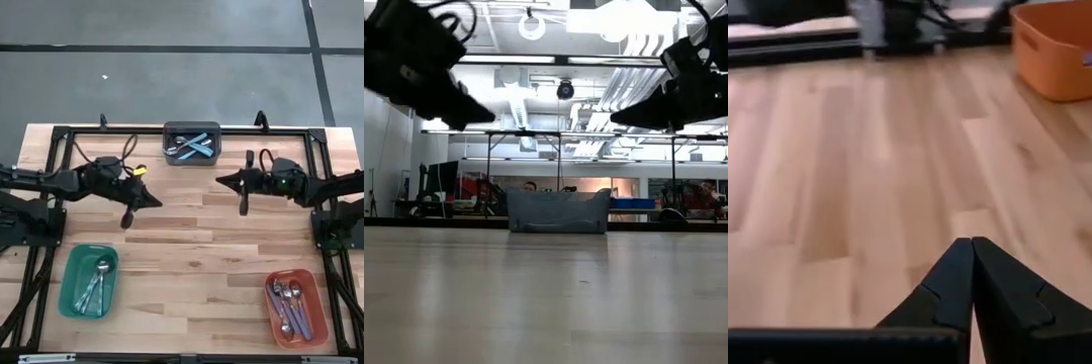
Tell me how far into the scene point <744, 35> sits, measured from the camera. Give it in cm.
I'd estimate 62.2 cm.
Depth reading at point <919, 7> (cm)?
About 54.0 cm from the camera.
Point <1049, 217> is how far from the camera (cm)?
Around 31.1 cm.
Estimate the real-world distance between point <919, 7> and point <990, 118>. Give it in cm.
My estimate is 22.7 cm.
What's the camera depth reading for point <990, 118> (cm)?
Looks like 43.0 cm.
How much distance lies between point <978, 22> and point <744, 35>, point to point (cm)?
About 38.2 cm, straight-line.
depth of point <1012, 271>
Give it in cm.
7.9 cm from the camera.
